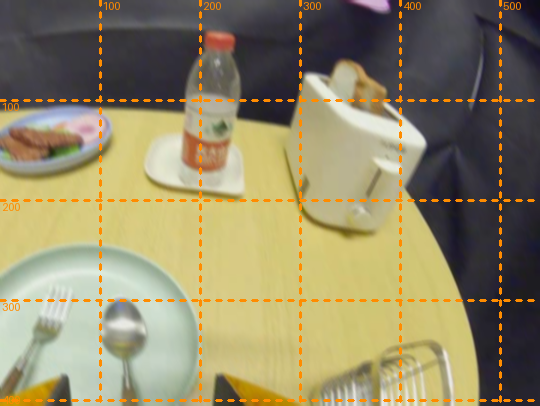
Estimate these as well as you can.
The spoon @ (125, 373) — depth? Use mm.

193 mm

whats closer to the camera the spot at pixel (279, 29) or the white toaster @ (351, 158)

the white toaster @ (351, 158)

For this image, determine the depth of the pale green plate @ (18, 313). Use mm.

197 mm

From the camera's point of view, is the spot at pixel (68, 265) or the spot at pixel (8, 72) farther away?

the spot at pixel (8, 72)

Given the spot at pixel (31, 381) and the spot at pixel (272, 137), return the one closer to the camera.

the spot at pixel (31, 381)

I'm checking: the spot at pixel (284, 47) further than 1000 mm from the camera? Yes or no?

no

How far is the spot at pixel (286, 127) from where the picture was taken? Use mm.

636 mm

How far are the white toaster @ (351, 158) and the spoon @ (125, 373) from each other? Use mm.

331 mm

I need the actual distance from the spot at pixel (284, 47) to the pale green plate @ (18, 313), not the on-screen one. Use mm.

737 mm

